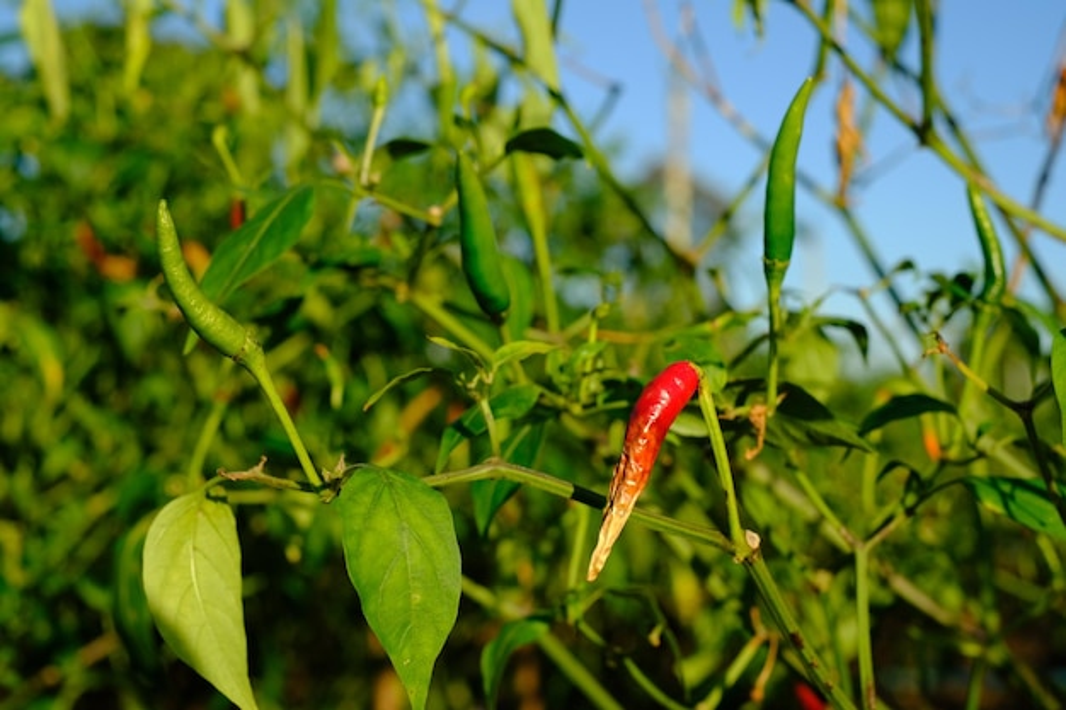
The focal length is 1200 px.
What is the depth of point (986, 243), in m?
0.534
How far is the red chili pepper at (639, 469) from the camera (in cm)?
37.2
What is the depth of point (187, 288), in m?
0.369
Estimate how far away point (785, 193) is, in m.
0.428
